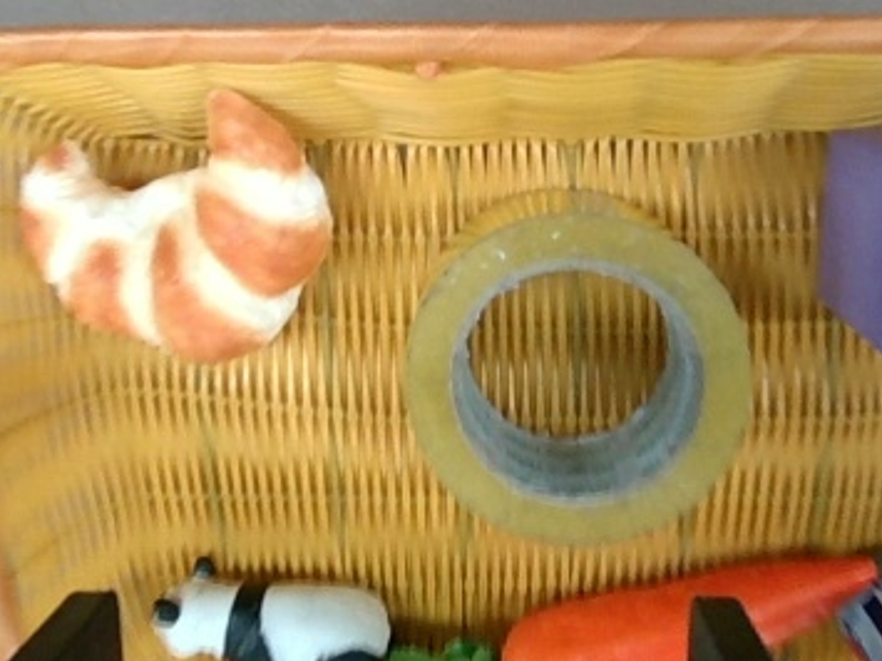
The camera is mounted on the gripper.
If the robot shifts sideways to the camera's right, does it go away from or toward the tape? Answer in JSON.
Answer: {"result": "toward"}
To slide the basket at <100, 458> away from the centre of the photo, which side of it should you push on, left or right? Answer in JSON.
Answer: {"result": "right"}
After the tape and the croissant-like pastry trade places, the tape ends up on which side of where it started in the image, right or left? Answer in JSON.
Answer: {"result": "left"}
To remove the part of the basket at <100, 458> from the shot by discarding one half, right or left, which half goes? Answer in JSON.
Answer: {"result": "left"}
If a scanner read this picture from top to bottom, which of the tape or the croissant-like pastry would get scanned last? Answer in JSON.
Answer: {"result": "the tape"}
If this image were split down the middle into two tiles, which tile would lack the croissant-like pastry, right or left? Answer in JSON.
Answer: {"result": "right"}
